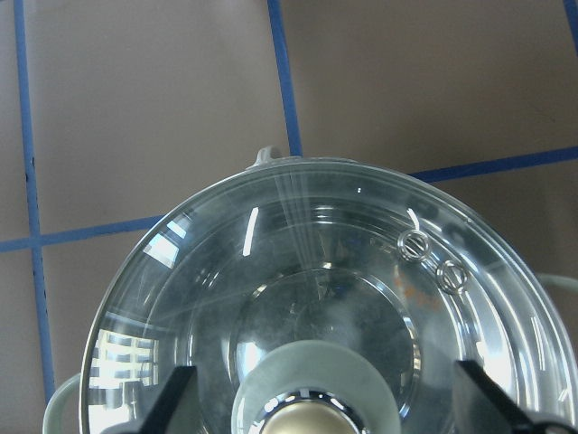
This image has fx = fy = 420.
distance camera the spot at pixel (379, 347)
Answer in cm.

Close to 29.0 cm.

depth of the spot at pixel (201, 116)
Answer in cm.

Its depth is about 36.7 cm.

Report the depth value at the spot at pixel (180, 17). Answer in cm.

37.7 cm, roughly.

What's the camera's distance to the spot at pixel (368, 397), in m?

Its depth is about 0.166 m.

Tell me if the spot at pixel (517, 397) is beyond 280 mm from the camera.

No.

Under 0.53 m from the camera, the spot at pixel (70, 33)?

Yes.

